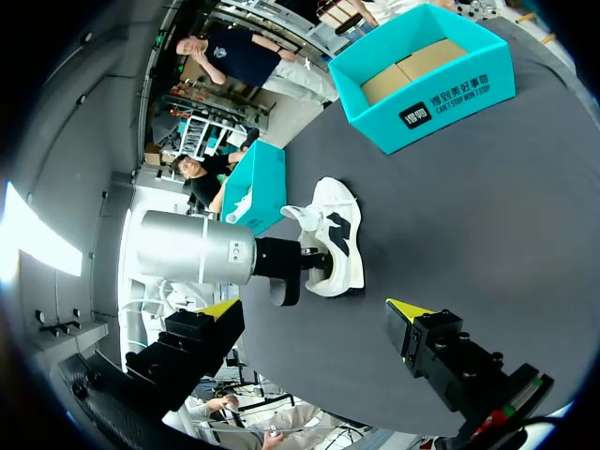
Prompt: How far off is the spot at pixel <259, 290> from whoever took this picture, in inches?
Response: Its depth is about 30.4 inches.

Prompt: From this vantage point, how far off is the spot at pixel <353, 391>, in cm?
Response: Looks like 36.1 centimetres.

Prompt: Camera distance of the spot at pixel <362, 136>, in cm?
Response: Maybe 47.0 centimetres.

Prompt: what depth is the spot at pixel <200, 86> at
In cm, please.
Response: 236.7 centimetres or so.

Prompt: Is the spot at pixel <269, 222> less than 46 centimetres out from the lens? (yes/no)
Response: No.

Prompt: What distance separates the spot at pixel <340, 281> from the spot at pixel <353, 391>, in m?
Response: 0.298 metres or so.

